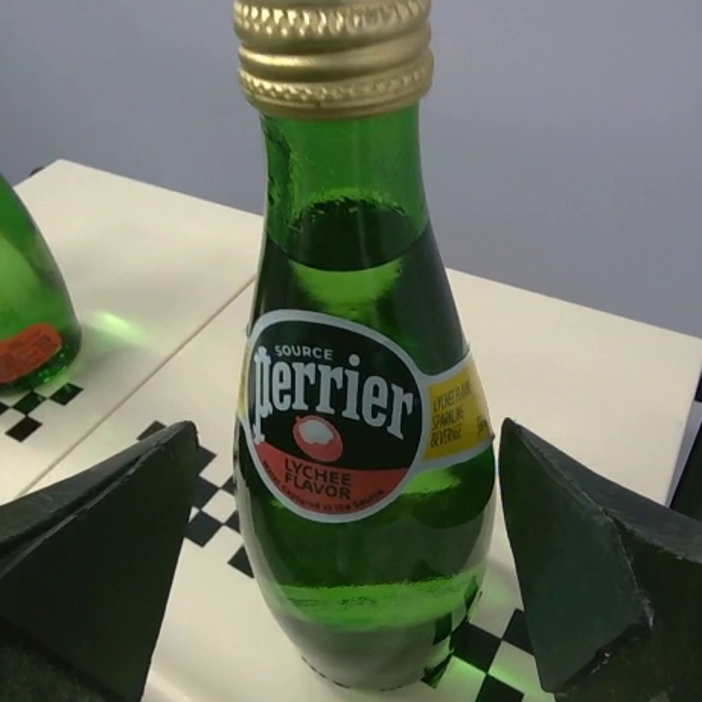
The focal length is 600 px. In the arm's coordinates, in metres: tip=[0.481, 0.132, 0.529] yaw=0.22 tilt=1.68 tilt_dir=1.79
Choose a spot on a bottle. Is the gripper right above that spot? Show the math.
Bottle: at (363, 448)
Spot straight below the gripper: (363, 594)
Gap right in the image ~ 0.007 m
Gap up in the image ~ -0.028 m (as if seen from straight overhead; perspective puts the point's pixel above the landing spot)
Image right, in the arm's axes = (cos(yaw), sin(yaw)) = (cos(0.22), sin(0.22)) = (0.976, 0.218)
Image up, in the arm's axes = (-sin(yaw), cos(yaw)) = (-0.218, 0.976)
Move = gap right * image right + gap up * image up = 0.007 * (0.976, 0.218) + (-0.028) * (-0.218, 0.976) = (0.013, -0.026) m
Goal = tip + move = (0.481, 0.132) + (0.013, -0.026) = (0.494, 0.106) m
Distance to move = sqrt(0.013**2 + (-0.026)**2) = 0.029 m
Lined up (within 0.02 m)? 0.029 >= 0.02, so no
